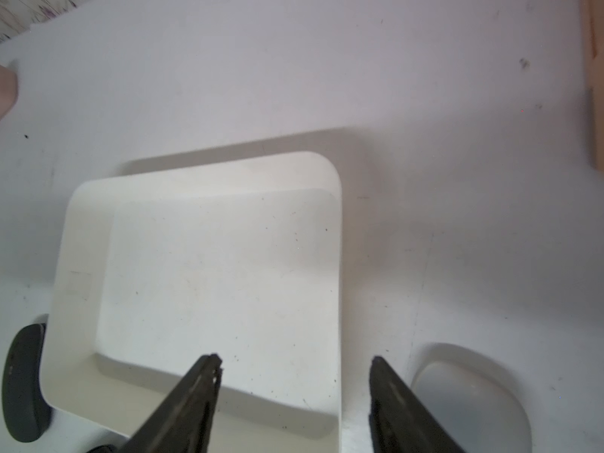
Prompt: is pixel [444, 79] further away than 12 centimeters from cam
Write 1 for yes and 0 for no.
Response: 1

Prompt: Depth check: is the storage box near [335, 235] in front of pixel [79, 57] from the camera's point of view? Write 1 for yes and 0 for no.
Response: 1

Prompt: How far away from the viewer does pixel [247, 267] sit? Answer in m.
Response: 0.203 meters

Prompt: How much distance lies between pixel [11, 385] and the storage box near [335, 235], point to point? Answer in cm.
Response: 36.6 centimeters

